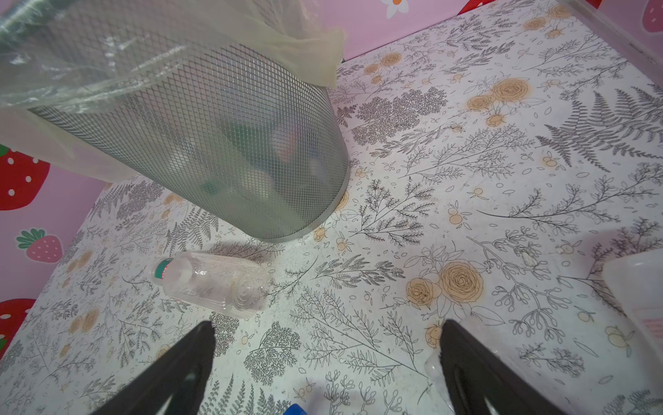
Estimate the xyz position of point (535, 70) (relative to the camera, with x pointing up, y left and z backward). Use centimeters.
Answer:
(17.6, -29.4, -32.7)

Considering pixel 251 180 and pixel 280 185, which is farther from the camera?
pixel 280 185

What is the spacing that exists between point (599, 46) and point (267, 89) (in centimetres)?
44.2

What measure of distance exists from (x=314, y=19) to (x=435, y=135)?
0.740ft

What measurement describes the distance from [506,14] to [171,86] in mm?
540

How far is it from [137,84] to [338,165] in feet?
0.738

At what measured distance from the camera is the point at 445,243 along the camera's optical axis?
262 mm

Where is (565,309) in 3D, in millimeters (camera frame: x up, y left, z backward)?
(-85, -206, -201)

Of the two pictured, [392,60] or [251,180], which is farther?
[392,60]

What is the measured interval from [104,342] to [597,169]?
0.717 meters

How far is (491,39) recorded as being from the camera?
389 millimetres

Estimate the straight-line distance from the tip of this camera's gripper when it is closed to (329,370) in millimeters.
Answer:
189

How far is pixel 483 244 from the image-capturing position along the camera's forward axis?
9.74 inches

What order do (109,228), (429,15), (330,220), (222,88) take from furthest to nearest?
1. (109,228)
2. (429,15)
3. (330,220)
4. (222,88)

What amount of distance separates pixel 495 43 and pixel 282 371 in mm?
548

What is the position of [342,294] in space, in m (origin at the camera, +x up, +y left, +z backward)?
(-0.101, -0.018, -0.278)

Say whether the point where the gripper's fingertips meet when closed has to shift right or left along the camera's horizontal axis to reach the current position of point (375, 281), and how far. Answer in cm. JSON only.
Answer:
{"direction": "right", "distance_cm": 5.5}

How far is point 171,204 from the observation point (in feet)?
1.687

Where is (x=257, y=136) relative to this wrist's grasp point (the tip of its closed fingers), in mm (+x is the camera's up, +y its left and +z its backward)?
(106, 62, -109)

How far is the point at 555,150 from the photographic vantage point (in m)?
0.266

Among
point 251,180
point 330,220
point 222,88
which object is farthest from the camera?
point 330,220

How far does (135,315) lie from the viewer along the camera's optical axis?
39.1 cm

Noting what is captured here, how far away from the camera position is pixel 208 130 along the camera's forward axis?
17.8 centimetres

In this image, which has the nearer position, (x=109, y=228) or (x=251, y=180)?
(x=251, y=180)

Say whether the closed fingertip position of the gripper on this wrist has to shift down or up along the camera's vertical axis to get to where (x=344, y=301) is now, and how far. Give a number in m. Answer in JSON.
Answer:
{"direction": "down", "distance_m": 0.056}

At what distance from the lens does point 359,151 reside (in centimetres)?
37.8

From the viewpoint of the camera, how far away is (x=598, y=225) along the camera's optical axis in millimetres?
219
